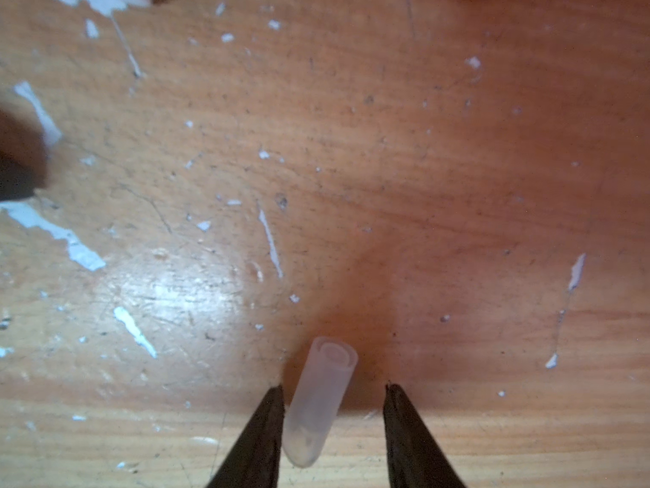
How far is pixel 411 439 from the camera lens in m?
0.069

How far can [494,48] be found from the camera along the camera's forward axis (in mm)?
77

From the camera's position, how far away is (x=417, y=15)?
7.4 centimetres

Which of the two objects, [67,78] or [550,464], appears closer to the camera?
[67,78]

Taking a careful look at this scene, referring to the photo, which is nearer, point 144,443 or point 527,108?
point 527,108

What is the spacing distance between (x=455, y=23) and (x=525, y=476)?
0.528ft

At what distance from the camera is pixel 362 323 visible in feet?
0.319

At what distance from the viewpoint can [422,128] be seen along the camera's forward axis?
8.2 centimetres

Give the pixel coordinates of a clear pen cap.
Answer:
(321,402)

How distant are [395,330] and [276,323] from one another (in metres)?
0.040

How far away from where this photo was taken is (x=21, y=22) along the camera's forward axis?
71 mm

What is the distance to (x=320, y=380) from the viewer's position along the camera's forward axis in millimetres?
93

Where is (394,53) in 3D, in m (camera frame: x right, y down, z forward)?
(0.019, -0.049, 0.077)

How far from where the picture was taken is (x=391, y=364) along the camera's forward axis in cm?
10.2

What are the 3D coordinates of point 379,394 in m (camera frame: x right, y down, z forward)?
(0.020, 0.051, 0.105)

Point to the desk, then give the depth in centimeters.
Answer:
(512, 166), 8.6 centimeters

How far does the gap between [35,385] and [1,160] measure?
6.9 cm

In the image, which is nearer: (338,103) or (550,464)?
(338,103)

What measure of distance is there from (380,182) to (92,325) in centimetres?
9.9
